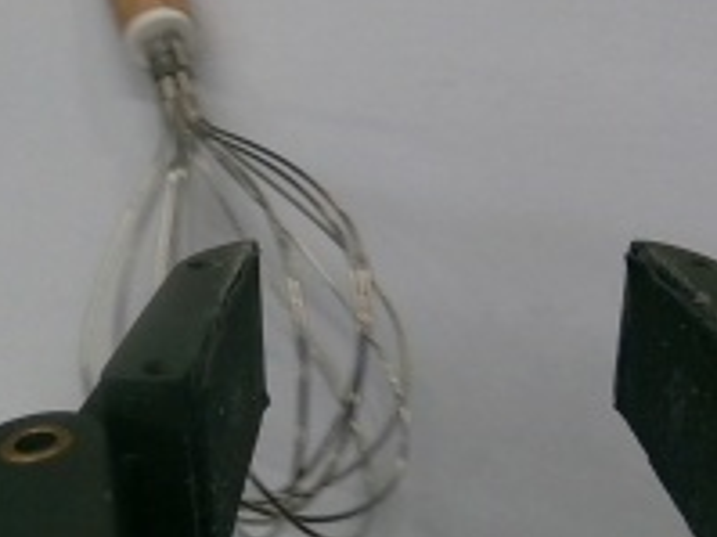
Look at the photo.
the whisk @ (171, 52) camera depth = 219 millimetres
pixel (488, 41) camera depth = 227 millimetres
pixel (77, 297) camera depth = 191 millimetres
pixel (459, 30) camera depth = 231 millimetres
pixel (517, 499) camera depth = 149 millimetres
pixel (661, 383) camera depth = 93 millimetres
